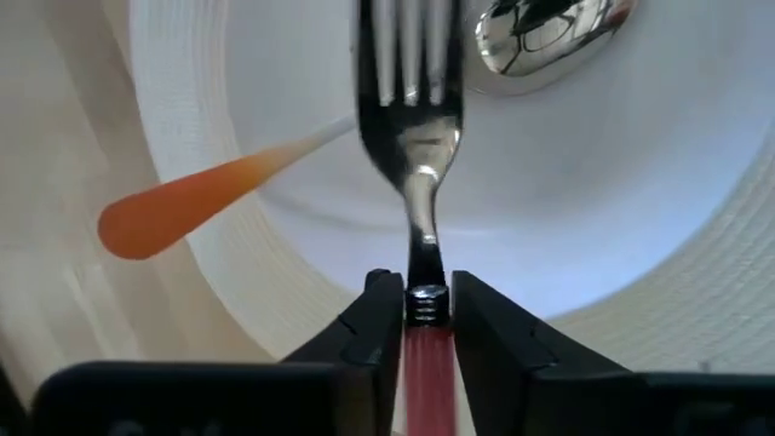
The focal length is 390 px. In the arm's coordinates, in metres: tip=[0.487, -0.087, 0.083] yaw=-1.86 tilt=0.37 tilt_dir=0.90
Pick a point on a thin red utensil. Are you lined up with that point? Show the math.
Thin red utensil: pixel (429, 349)
Spot straight below the gripper: (472, 228)
Error right in the picture ~ 0.005 m, ignoring height (the point only appears left of the landing spot because of the viewpoint)
Error up in the picture ~ -0.008 m
Picture right, in the arm's axes = (cos(yaw), sin(yaw)) = (cos(-1.86), sin(-1.86)) = (-0.285, -0.958)
Picture up, in the arm's axes = (-sin(yaw), cos(yaw)) = (0.958, -0.285)
Move = error right * picture right + error up * picture up = 0.005 * (-0.285, -0.958) + (-0.008) * (0.958, -0.285) = (-0.009, -0.003) m
Goal = tip + move = (0.487, -0.087) + (-0.009, -0.003) = (0.478, -0.090) m
Length of the move = sqrt((-0.009)**2 + (-0.003)**2) = 0.009 m
Lined up (within 0.02 m)? 0.009 < 0.02, so yes
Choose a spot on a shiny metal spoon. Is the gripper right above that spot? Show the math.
Shiny metal spoon: pixel (534, 38)
Spot straight below the gripper: (472, 228)
Error right in the picture ~ 0.022 m
Error up in the picture ~ 0.079 m
Picture right, in the arm's axes = (cos(yaw), sin(yaw)) = (cos(-1.86), sin(-1.86)) = (-0.285, -0.958)
Picture up, in the arm's axes = (-sin(yaw), cos(yaw)) = (0.958, -0.285)
Move = error right * picture right + error up * picture up = 0.022 * (-0.285, -0.958) + 0.079 * (0.958, -0.285) = (0.069, -0.044) m
Goal = tip + move = (0.487, -0.087) + (0.069, -0.044) = (0.556, -0.131) m
Length of the move = sqrt(0.069**2 + (-0.044)**2) = 0.082 m
Lined up (within 0.02 m)? 0.082 >= 0.02, so no
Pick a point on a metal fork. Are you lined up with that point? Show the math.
Metal fork: pixel (409, 125)
Spot straight below the gripper: (472, 228)
Error right in the picture ~ -0.009 m
Error up in the picture ~ 0.045 m
Picture right, in the arm's axes = (cos(yaw), sin(yaw)) = (cos(-1.86), sin(-1.86)) = (-0.285, -0.958)
Picture up, in the arm's axes = (-sin(yaw), cos(yaw)) = (0.958, -0.285)
Move = error right * picture right + error up * picture up = -0.009 * (-0.285, -0.958) + 0.045 * (0.958, -0.285) = (0.046, -0.004) m
Goal = tip + move = (0.487, -0.087) + (0.046, -0.004) = (0.533, -0.091) m
Length of the move = sqrt(0.046**2 + (-0.004)**2) = 0.046 m
Lined up (within 0.02 m)? 0.046 >= 0.02, so no
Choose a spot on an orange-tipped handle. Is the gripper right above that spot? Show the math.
Orange-tipped handle: pixel (147, 222)
Spot straight below the gripper: (472, 228)
Error right in the picture ~ -0.086 m
Error up in the picture ~ 0.016 m
Picture right, in the arm's axes = (cos(yaw), sin(yaw)) = (cos(-1.86), sin(-1.86)) = (-0.285, -0.958)
Picture up, in the arm's axes = (-sin(yaw), cos(yaw)) = (0.958, -0.285)
Move = error right * picture right + error up * picture up = -0.086 * (-0.285, -0.958) + 0.016 * (0.958, -0.285) = (0.040, 0.078) m
Goal = tip + move = (0.487, -0.087) + (0.040, 0.078) = (0.527, -0.009) m
Length of the move = sqrt(0.040**2 + 0.078**2) = 0.088 m
Lined up (within 0.02 m)? 0.088 >= 0.02, so no
